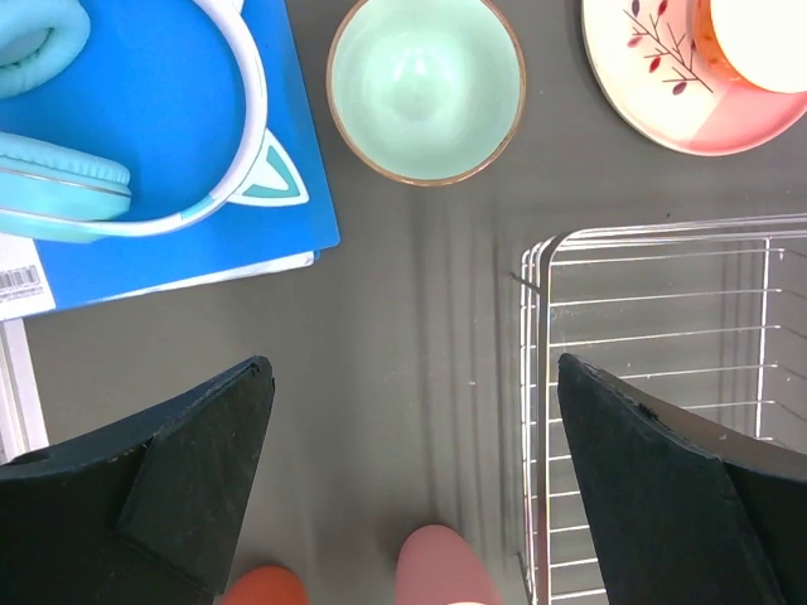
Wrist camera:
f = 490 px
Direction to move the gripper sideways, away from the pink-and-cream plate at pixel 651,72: left.
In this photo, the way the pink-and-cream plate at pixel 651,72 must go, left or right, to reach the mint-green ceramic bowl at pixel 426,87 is left.
